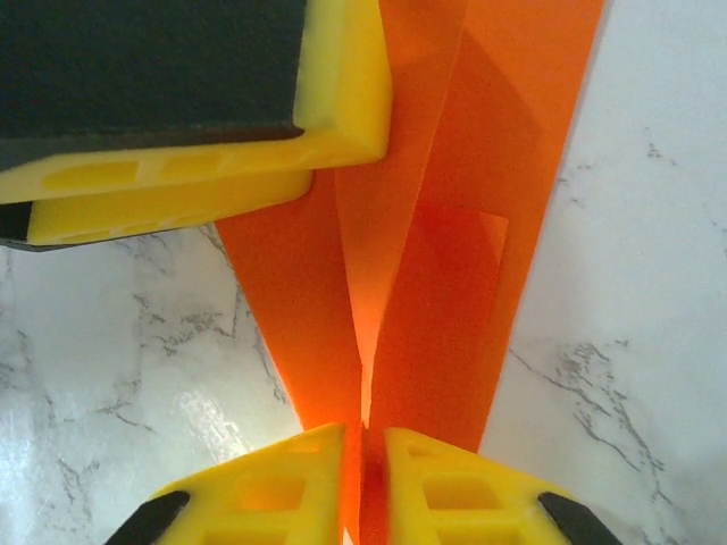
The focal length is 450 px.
(1) How far away along the pointing direction is the orange paper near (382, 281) from the gripper fingertips, in cm?
Solution: 1.8 cm
(2) To get the tool pointing straight at the orange paper, which way do I go and by how much?
(1) right 0.3 cm / down 3.0 cm
(2) right 0.3 cm / up 3.0 cm
Solution: 2
